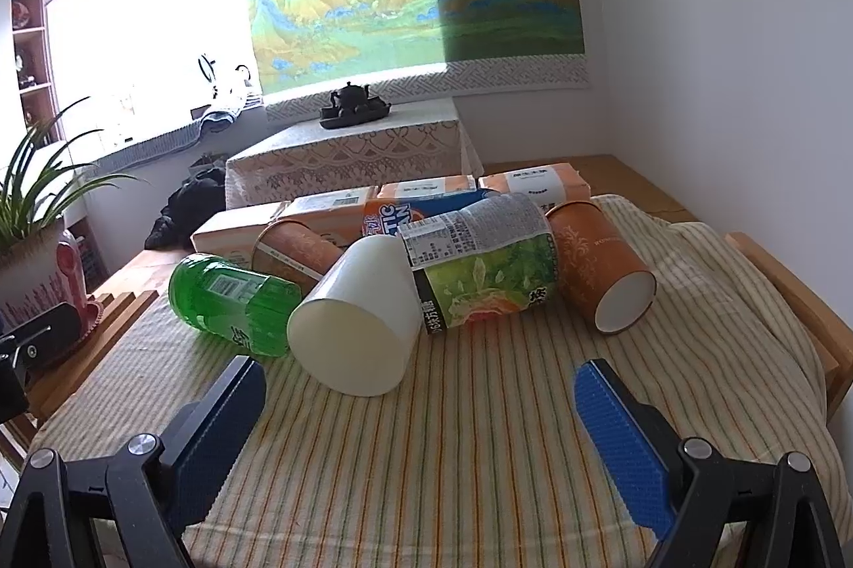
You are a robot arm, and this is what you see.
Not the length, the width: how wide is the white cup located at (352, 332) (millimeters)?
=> approx. 91 millimetres
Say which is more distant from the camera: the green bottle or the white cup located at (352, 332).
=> the green bottle
